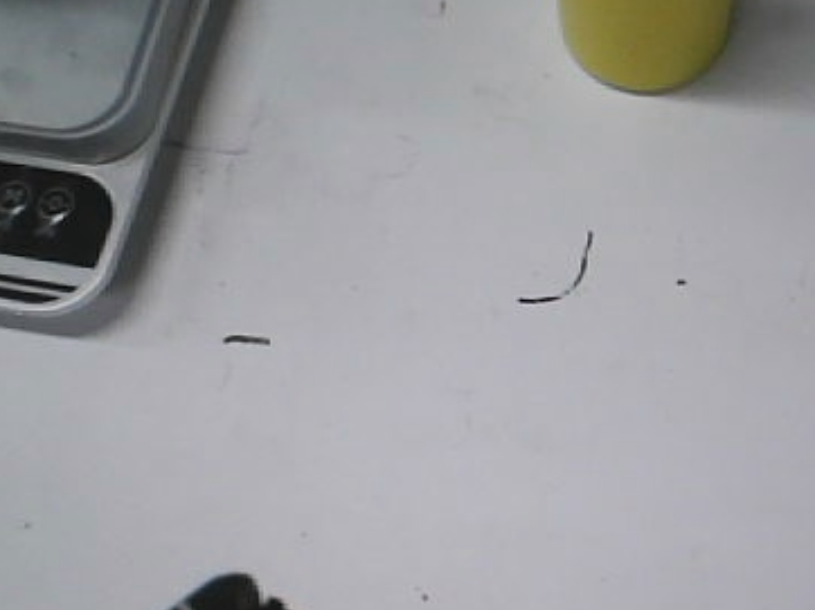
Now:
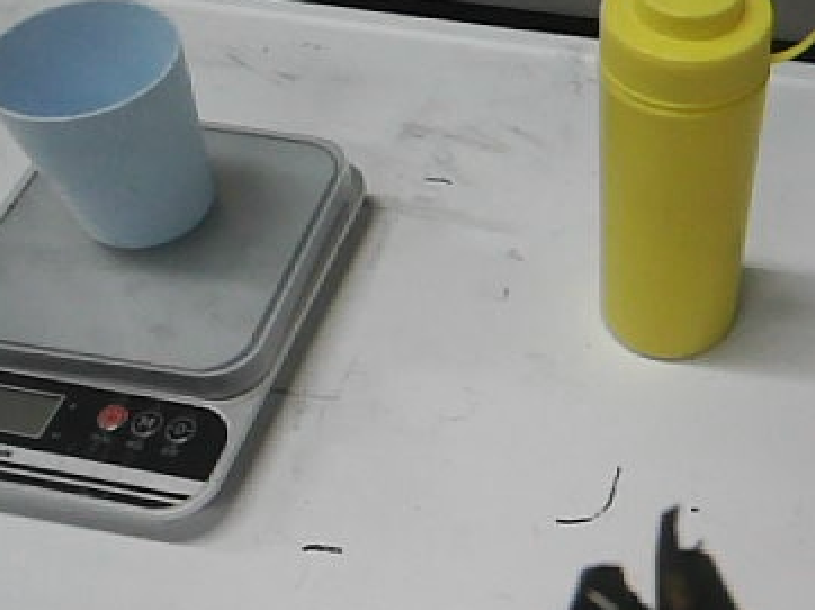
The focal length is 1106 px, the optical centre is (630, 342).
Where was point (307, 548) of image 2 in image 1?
[228, 339]
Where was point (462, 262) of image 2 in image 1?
out of view
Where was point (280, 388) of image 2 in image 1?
[174, 140]
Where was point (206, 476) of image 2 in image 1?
[93, 261]
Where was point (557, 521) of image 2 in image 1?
[519, 300]
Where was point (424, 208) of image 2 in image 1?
out of view
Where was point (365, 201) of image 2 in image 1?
out of view
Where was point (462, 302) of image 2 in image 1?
[390, 21]
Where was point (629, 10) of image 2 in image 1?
out of view
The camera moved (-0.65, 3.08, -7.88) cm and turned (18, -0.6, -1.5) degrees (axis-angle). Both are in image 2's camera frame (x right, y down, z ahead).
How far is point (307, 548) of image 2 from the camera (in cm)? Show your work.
Same point in image 1: (228, 339)
Lens distortion: small
Without the rotation = (228, 339) rotated by (-18, 0.6, 1.5) degrees = (217, 686)
Parallax in y = 686 - 548 = 138 px
Pixels from centre = 686 - 342 = 344 px
Depth = (focal length × move down - pixels from centre × move ahead) / parallax = (1106 × 3.08 - 344 × (-7.88)) / 138 = (3406.48 - (-2710.72)) / 138 = 6117.2 / 138 = 44.3 cm
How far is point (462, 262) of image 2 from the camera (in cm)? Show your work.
Same point in image 1: out of view, so can't triangulate
Depth ≈ 53.5 cm
